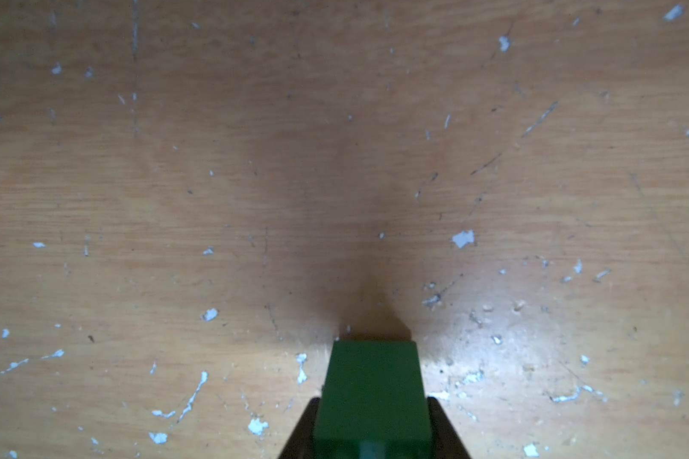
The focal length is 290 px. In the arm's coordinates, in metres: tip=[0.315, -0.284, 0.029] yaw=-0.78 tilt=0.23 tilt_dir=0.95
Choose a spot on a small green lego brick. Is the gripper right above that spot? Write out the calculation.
Small green lego brick: pixel (373, 425)
Spot straight below the gripper: (365, 409)
Gap right in the picture ~ 0.002 m
Gap up in the picture ~ 0.012 m (as if seen from straight overhead; perspective puts the point's pixel below the landing spot)
Picture right, in the arm's axes = (cos(yaw), sin(yaw)) = (cos(-0.78), sin(-0.78)) = (0.711, -0.703)
Picture up, in the arm's axes = (-sin(yaw), cos(yaw)) = (0.703, 0.711)
Move = gap right * picture right + gap up * picture up = 0.002 * (0.711, -0.703) + 0.012 * (0.703, 0.711) = (0.010, 0.007) m
Target = tip + move = (0.315, -0.284) + (0.010, 0.007) = (0.325, -0.277) m
Distance to move = sqrt(0.010**2 + 0.007**2) = 0.012 m
Lined up (within 0.02 m)? 0.012 < 0.02, so yes
